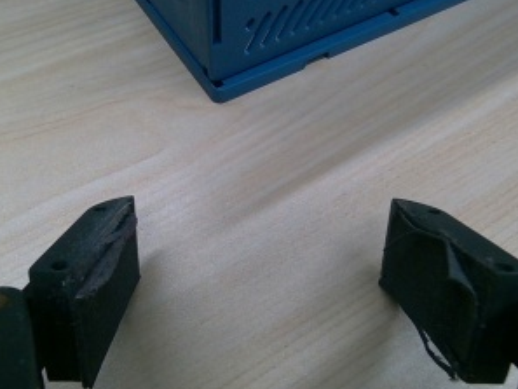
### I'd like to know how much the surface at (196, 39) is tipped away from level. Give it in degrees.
89°.

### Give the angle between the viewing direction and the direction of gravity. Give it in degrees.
32°.

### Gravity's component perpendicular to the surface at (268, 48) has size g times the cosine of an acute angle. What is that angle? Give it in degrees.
88°.

